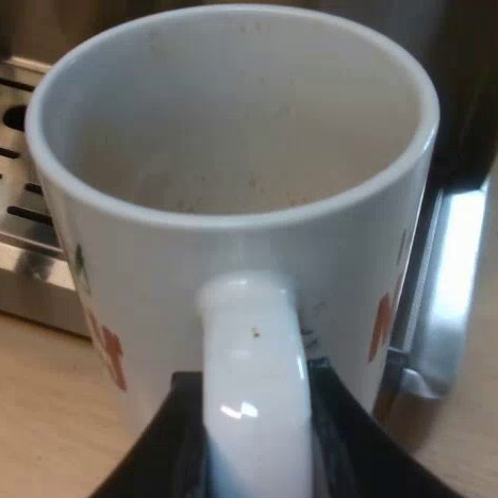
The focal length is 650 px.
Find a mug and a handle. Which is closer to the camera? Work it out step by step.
Mug: pixel (230, 153), depth ≈ 18.0 cm
Handle: pixel (255, 385), depth ≈ 9.5 cm
Comparison: 9.5 < 18.0
Answer: handle
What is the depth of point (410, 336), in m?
0.28
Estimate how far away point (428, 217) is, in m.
0.32
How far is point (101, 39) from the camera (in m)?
0.15
